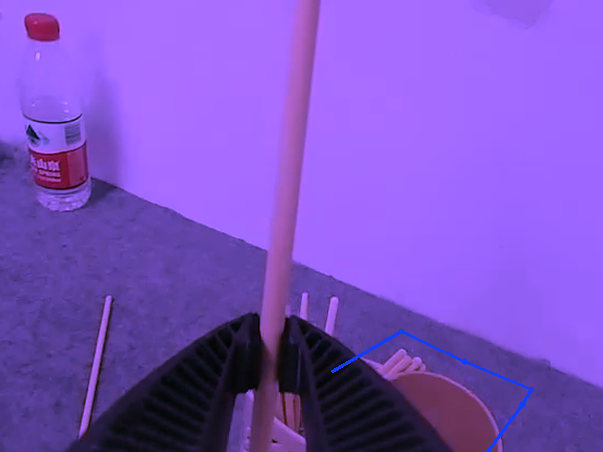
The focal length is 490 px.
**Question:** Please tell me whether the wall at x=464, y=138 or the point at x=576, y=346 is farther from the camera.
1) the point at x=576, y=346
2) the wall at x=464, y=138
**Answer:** 1

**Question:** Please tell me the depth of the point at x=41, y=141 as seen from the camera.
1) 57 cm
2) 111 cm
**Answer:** 1

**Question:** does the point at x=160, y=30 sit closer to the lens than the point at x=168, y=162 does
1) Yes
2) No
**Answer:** 1

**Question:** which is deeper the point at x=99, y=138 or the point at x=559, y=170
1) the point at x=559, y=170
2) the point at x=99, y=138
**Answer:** 2

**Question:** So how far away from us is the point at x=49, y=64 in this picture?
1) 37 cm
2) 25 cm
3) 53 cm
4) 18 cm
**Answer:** 3

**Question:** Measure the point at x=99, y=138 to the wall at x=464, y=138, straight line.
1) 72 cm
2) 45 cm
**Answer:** 2

